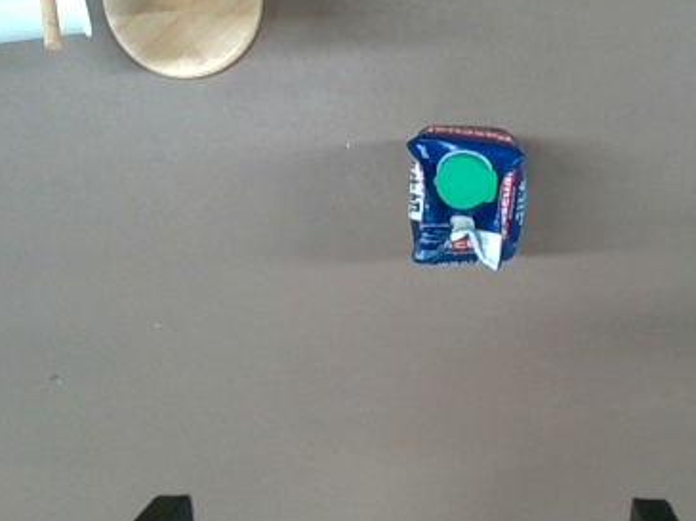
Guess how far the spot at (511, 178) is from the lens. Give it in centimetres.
42.0
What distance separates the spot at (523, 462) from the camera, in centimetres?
63.5
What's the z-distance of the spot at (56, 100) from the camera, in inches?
25.4
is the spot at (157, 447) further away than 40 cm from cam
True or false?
True.
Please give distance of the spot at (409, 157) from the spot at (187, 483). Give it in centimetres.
35.4
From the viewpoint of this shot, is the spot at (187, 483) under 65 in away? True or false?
True.
